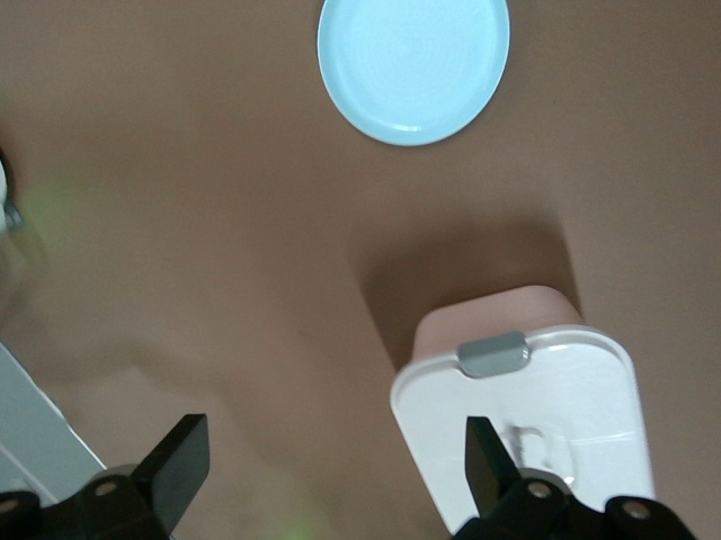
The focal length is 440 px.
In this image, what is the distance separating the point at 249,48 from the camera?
45.8 centimetres

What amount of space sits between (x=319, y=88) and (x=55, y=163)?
0.355 meters

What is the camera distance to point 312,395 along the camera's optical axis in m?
0.673

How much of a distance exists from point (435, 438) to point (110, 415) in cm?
59.2

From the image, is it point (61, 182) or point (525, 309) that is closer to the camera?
point (525, 309)

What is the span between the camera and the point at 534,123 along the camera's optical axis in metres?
0.458

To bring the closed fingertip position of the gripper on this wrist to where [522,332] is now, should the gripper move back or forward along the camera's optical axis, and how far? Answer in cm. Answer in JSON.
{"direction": "forward", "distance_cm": 24.6}

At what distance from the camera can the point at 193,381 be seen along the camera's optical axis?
691mm

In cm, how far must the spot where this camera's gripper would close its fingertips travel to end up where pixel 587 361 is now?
32.7

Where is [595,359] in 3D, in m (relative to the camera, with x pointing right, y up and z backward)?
(0.215, -0.079, -0.404)

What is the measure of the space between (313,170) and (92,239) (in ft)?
1.079

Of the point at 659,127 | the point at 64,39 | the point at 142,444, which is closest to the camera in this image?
the point at 659,127

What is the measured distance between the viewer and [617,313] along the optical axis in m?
0.546

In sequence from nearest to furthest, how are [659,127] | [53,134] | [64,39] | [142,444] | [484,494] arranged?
[484,494], [659,127], [64,39], [53,134], [142,444]

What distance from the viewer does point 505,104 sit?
1.484ft

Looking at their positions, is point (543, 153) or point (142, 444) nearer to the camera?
point (543, 153)

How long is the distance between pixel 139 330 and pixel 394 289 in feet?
1.292

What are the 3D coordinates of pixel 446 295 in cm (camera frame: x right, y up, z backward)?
(10.6, -2.6, -56.4)

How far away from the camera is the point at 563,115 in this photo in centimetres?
45.1

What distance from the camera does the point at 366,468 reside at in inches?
28.92

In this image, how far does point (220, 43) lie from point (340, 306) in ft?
1.116

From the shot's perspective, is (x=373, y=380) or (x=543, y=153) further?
(x=373, y=380)

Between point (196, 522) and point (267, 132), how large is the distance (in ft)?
2.613

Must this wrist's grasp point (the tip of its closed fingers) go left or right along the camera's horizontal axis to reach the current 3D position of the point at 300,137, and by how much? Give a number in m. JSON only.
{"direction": "left", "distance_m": 0.062}

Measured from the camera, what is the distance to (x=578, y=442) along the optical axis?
0.455 m

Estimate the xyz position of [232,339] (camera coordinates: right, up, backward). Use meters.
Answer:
(-0.193, -0.095, -0.641)

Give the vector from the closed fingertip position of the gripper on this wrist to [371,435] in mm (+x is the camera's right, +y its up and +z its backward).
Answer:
(22, -196, -533)
